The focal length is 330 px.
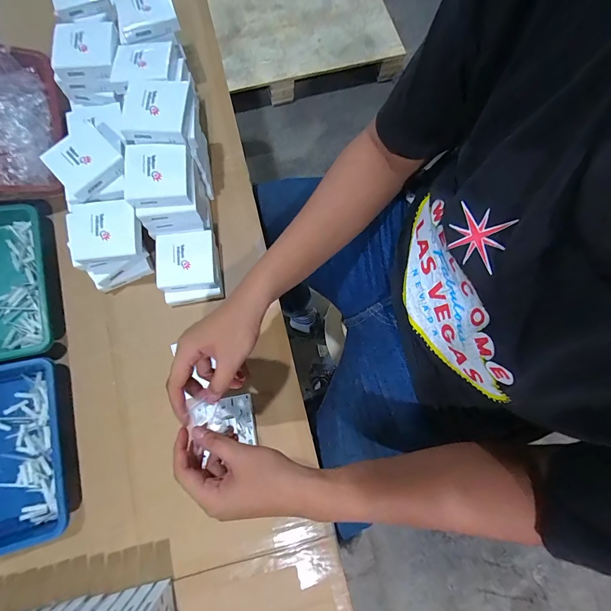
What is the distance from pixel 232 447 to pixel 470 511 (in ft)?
0.81

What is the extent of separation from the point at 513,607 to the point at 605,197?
1.48 meters

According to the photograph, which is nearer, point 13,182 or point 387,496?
point 387,496

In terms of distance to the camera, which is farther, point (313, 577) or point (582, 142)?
point (313, 577)

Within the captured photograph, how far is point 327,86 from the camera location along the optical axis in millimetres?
1410

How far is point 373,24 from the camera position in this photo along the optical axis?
4.874ft

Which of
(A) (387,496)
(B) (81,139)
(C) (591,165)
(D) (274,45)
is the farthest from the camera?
(D) (274,45)

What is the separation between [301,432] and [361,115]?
4.910ft

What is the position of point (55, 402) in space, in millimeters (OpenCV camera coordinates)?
(-363, 142, 475)

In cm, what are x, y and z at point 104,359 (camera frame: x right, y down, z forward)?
(-31.8, 8.6, 51.8)

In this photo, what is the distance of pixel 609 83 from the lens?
7.38 inches

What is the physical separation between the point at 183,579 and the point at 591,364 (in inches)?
21.32

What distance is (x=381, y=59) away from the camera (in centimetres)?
143.9

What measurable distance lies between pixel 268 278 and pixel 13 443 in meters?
0.44

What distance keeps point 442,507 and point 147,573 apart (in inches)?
15.91

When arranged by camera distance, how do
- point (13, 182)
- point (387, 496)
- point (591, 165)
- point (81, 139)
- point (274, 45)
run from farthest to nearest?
point (274, 45) → point (13, 182) → point (81, 139) → point (387, 496) → point (591, 165)

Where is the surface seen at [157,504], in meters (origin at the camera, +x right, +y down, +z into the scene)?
(-0.216, 0.289, 0.476)

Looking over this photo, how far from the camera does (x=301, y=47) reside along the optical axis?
1.39 m

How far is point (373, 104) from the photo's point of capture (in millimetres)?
1508

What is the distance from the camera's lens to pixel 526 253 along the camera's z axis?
256 mm

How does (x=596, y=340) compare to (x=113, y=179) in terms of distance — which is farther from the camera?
(x=113, y=179)

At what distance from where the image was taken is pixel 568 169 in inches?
8.50

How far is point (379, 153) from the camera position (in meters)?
0.40
